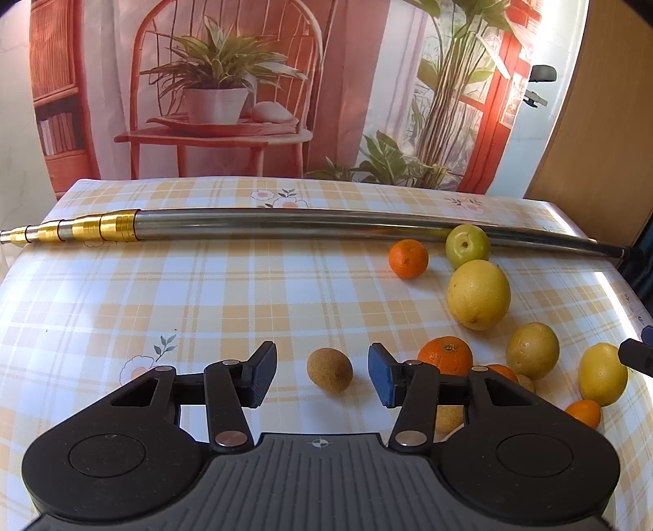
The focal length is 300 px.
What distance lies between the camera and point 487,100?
559 mm

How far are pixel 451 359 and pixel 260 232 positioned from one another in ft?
0.63

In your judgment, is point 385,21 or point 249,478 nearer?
point 249,478

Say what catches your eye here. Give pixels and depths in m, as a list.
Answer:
- big yellow citrus (478, 294): 0.207 m
- small brown round fruit (329, 371): 0.174 m
- mandarin (447, 354): 0.180 m
- printed backdrop (244, 82): 0.519 m
- green fruit (466, 244): 0.265 m
- long metal telescopic pole (285, 225): 0.273 m

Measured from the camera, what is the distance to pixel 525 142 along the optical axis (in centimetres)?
90.5

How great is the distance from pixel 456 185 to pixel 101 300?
780 mm

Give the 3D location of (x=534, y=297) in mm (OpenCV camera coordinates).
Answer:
(235, 23, 278)

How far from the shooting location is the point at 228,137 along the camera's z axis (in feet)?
1.97

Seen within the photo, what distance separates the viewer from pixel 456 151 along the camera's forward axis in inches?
25.67

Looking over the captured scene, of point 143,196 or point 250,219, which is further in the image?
point 143,196

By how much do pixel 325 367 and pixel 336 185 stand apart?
0.27 meters

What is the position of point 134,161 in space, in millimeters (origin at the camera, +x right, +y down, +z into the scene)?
(-450, -275, 600)

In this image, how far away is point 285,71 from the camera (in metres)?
0.51

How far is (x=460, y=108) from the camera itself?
575 millimetres

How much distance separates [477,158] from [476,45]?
0.29 m

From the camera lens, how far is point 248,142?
0.61 m

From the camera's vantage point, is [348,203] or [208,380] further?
[348,203]

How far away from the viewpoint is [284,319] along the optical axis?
0.723ft
